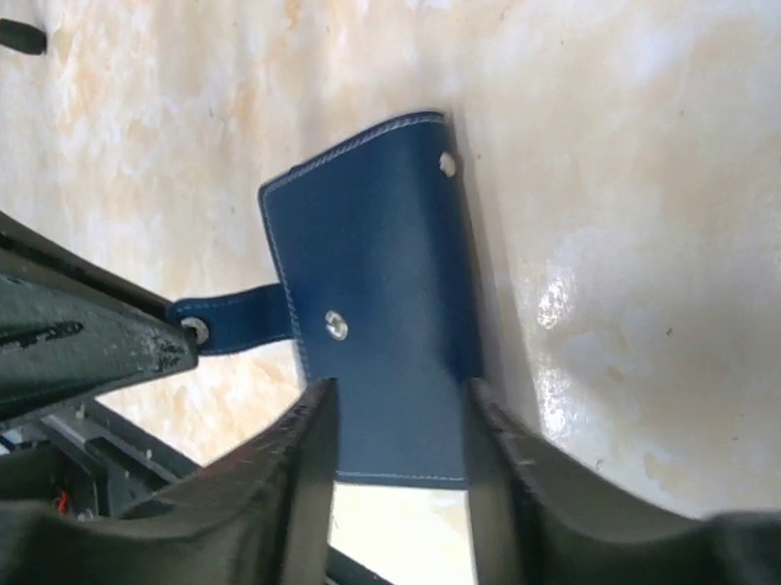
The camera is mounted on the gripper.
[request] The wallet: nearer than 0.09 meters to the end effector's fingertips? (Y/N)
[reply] Y
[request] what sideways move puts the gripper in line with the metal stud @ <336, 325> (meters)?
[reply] Left 0.022 meters
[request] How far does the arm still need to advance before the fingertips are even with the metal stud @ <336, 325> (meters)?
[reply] 0.040 meters
